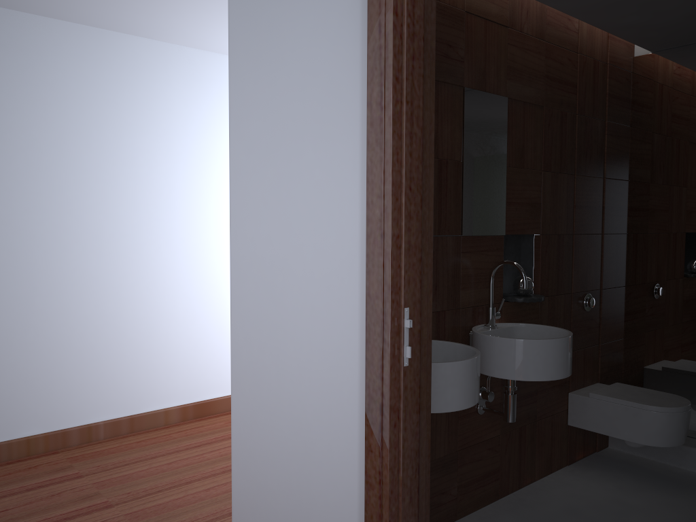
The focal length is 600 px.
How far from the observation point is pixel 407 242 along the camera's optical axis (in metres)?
1.39

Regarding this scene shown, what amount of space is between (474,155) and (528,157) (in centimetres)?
43

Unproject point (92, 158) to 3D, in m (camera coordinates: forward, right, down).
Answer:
(3.58, -1.51, -0.61)

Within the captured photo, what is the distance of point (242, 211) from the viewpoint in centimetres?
194

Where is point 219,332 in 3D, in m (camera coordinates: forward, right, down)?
(4.19, -0.89, 0.49)

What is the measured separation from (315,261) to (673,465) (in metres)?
2.74

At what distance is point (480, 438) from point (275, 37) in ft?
6.43

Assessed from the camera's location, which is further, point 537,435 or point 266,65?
point 537,435

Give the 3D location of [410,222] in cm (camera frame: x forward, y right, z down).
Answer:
(139, 15, -9)

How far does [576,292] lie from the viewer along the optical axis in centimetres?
328

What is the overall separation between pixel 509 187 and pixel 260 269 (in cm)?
145

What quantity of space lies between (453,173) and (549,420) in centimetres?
148

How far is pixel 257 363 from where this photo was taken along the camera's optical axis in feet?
6.26

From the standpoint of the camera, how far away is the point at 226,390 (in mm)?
4242

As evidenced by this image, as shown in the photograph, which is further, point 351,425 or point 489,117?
point 489,117

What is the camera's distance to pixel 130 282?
376 centimetres

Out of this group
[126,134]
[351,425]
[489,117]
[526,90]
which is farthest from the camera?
[126,134]

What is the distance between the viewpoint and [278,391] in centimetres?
183

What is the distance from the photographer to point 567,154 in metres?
3.16

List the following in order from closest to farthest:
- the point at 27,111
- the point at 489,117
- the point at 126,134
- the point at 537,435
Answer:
the point at 489,117 → the point at 537,435 → the point at 27,111 → the point at 126,134

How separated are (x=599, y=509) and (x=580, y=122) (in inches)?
76.6

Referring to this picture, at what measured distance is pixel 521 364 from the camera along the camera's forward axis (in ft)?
7.84
